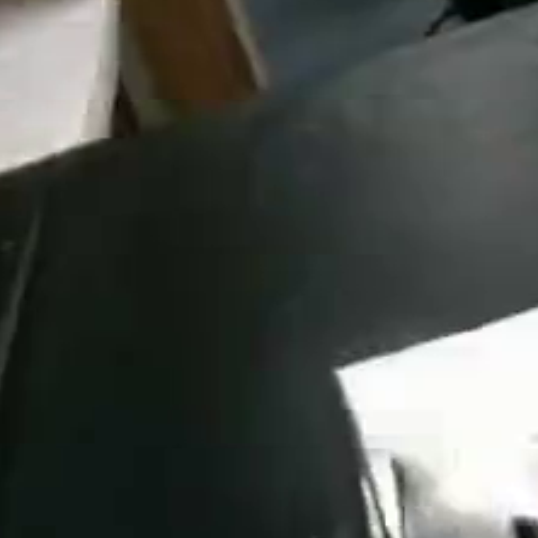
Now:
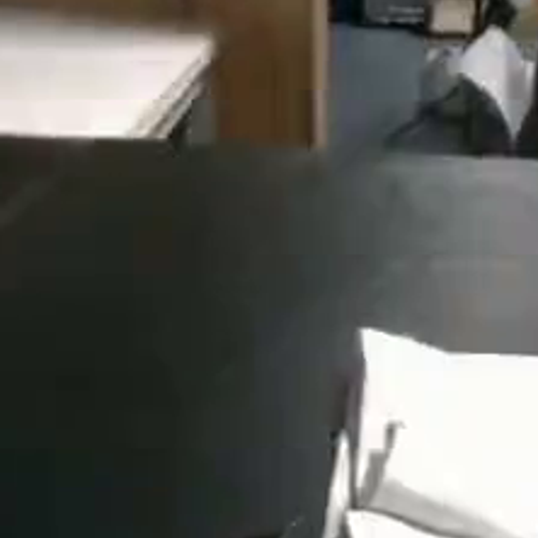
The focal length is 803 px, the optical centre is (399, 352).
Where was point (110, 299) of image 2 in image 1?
[147, 314]
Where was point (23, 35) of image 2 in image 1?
out of view
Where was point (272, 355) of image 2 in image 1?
[291, 320]
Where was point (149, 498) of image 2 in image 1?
[246, 472]
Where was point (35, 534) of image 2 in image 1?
[181, 525]
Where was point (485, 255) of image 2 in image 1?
[434, 157]
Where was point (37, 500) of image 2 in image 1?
[170, 500]
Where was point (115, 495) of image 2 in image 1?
[222, 478]
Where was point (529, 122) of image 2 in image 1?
out of view
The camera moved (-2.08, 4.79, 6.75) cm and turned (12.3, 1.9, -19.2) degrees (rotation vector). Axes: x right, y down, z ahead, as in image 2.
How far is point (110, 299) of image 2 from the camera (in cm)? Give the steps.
Match in image 1: (147, 314)
Lens distortion: small
Without the rotation = (147, 314) rotated by (-12.3, -1.9, 19.2) degrees = (115, 398)
Shift in y = 398 - 299 = 99 px
Pixels from centre = 398 - 352 = 46 px
Depth = (focal length * move down - pixels from centre * move ahead) / shift = (803 * 4.79 - 46 * 6.75) / 99 = (3846.37 - 310.5) / 99 = 3535.87 / 99 = 35.7 cm
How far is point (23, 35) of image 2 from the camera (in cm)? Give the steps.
Match in image 1: out of view, so can't triangulate
Depth by eye ~ 92.7 cm
